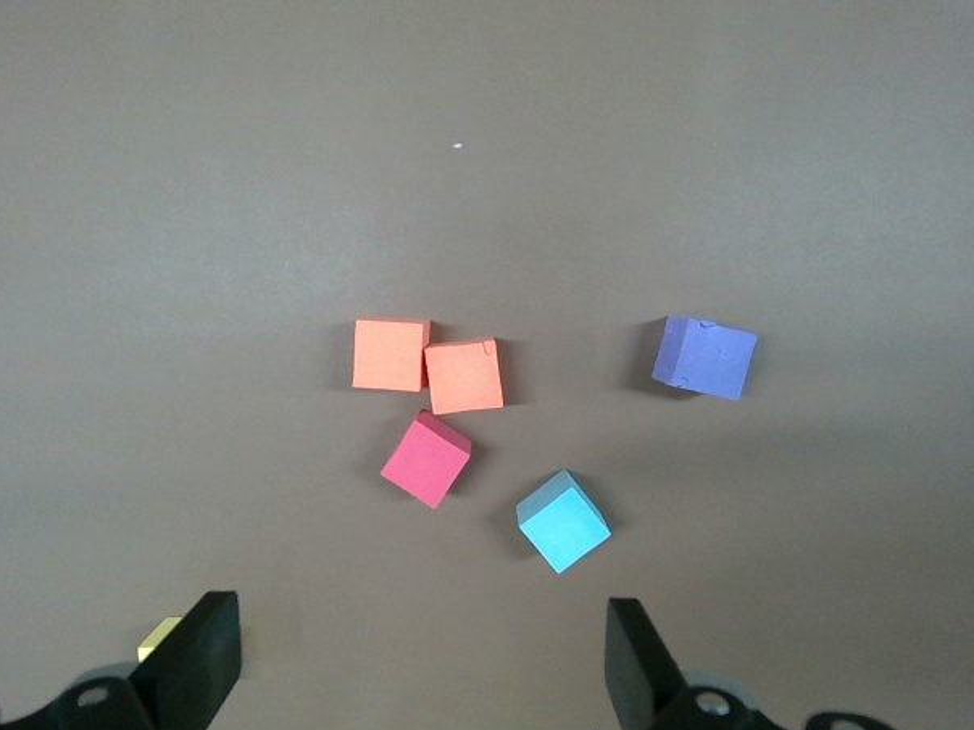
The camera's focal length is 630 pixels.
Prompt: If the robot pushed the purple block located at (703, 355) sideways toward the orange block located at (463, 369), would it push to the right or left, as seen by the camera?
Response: left

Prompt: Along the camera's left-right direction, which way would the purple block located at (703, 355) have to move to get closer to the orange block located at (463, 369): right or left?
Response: left

